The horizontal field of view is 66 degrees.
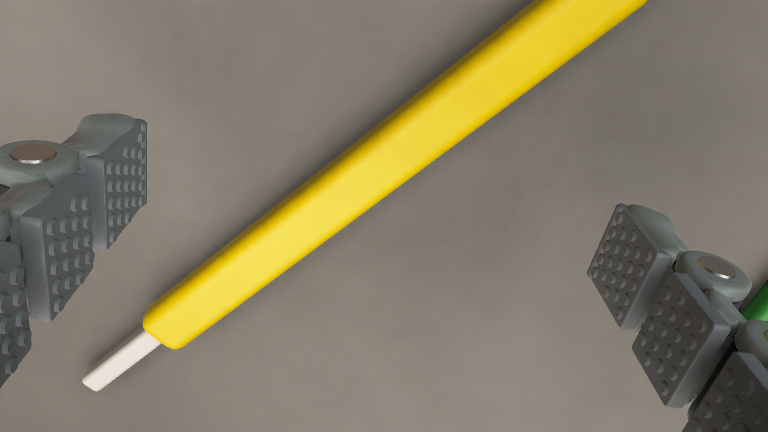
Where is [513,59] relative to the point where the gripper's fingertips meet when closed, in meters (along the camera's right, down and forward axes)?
(0.035, -0.038, 0.009)

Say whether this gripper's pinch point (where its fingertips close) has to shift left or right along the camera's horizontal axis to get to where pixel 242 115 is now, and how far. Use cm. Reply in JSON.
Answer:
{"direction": "left", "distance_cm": 4.3}

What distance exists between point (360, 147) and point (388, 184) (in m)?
0.014

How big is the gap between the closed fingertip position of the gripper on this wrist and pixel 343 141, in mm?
41

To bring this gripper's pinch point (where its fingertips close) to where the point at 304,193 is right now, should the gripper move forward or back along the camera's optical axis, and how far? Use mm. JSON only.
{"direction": "forward", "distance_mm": 30}

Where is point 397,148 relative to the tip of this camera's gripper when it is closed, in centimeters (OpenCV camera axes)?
(0.4, -1.6, 2.1)

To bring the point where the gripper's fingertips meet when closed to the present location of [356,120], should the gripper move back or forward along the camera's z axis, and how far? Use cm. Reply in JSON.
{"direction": "forward", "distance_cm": 3.1}

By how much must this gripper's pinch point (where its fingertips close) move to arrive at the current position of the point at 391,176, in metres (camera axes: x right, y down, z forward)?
(0.002, -0.008, 0.025)

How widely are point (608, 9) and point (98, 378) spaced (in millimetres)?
209

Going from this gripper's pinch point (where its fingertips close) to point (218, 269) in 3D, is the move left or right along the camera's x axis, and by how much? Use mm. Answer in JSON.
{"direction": "left", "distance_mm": 53}

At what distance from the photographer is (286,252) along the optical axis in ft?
0.614

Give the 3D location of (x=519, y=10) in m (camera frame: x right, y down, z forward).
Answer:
(0.038, -0.058, 0.166)

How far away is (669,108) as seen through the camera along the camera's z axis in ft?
0.594

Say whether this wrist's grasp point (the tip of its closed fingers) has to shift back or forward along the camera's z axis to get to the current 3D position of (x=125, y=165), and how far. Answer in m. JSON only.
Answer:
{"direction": "back", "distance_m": 0.020}

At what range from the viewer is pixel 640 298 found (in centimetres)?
13.6

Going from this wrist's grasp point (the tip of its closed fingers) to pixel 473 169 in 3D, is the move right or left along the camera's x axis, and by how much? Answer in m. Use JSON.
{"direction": "right", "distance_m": 0.029}

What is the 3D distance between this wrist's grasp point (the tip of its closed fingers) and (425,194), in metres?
0.046

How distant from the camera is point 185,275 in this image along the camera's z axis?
20.7 cm

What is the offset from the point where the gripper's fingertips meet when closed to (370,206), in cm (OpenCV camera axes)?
(-0.4, 0.1, 3.2)
